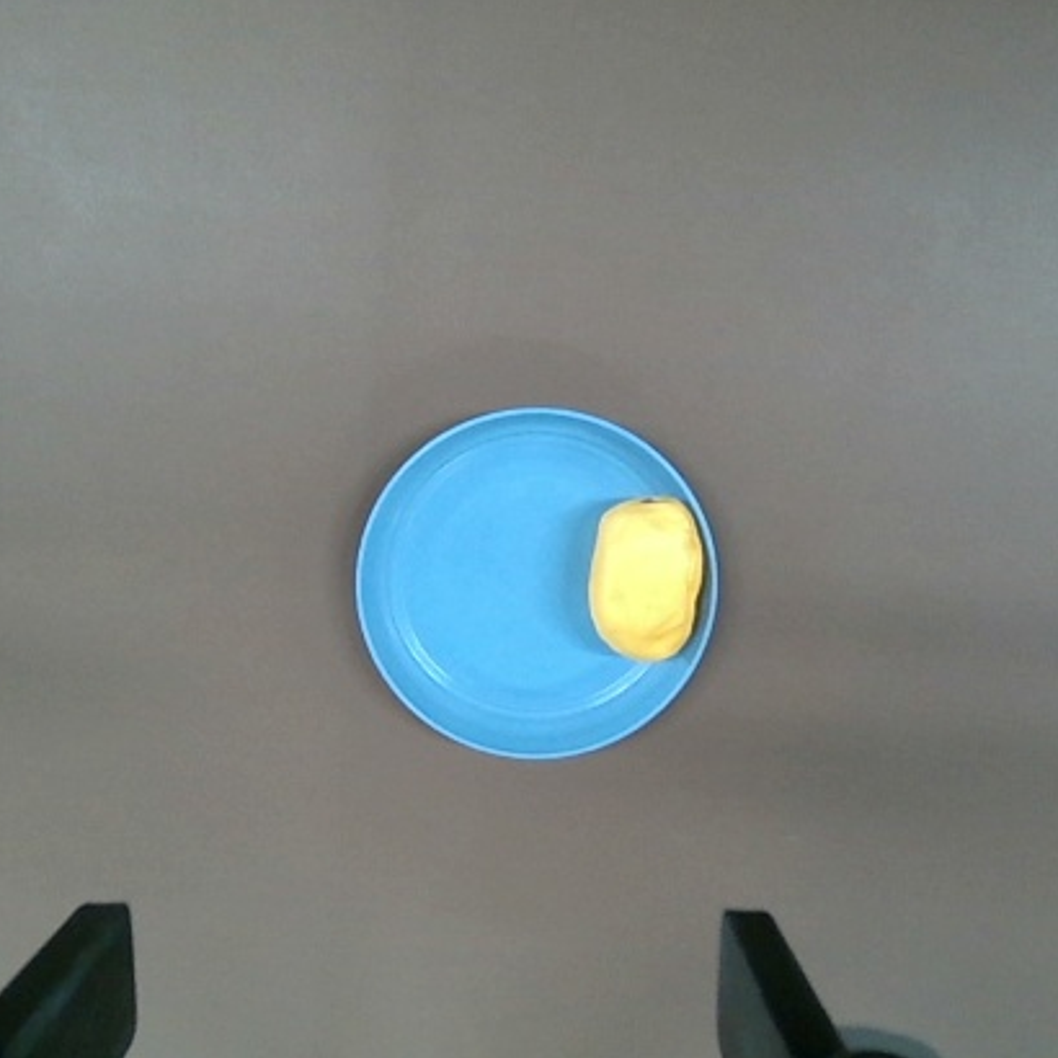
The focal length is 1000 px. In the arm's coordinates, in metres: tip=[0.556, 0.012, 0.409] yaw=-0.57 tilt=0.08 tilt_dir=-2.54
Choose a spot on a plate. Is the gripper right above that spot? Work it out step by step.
Plate: pixel (470, 594)
Going straight down, the gripper lands at: (498, 536)
Gap right in the image ≈ -0.015 m
Gap up in the image ≈ -0.034 m
Image right, in the arm's axes = (cos(yaw), sin(yaw)) = (cos(-0.57), sin(-0.57)) = (0.842, -0.540)
Image up, in the arm's axes = (-sin(yaw), cos(yaw)) = (0.540, 0.842)
Move = gap right × image right + gap up × image up = -0.015 × (0.842, -0.540) + (-0.034) × (0.540, 0.842) = (-0.031, -0.021) m
Goal = tip + move = (0.556, 0.012) + (-0.031, -0.021) = (0.525, -0.009) m
Distance to move = √((-0.031)² + (-0.021)²) = 0.037 m
Lined up (within 0.02 m)? 0.037 ≥ 0.02, so no
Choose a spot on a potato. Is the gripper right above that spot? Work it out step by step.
Potato: pixel (646, 579)
Going straight down, the gripper lands at: (498, 536)
Gap right in the image ≈ 0.079 m
Gap up in the image ≈ -0.016 m
Image right, in the arm's axes = (cos(yaw), sin(yaw)) = (cos(-0.57), sin(-0.57)) = (0.842, -0.540)
Image up, in the arm's axes = (-sin(yaw), cos(yaw)) = (0.540, 0.842)
Move = gap right × image right + gap up × image up = 0.079 × (0.842, -0.540) + (-0.016) × (0.540, 0.842) = (0.058, -0.056) m
Goal = tip + move = (0.556, 0.012) + (0.058, -0.056) = (0.614, -0.044) m
Distance to move = √(0.058² + (-0.056)²) = 0.081 m
Lined up (within 0.02 m)? 0.081 ≥ 0.02, so no
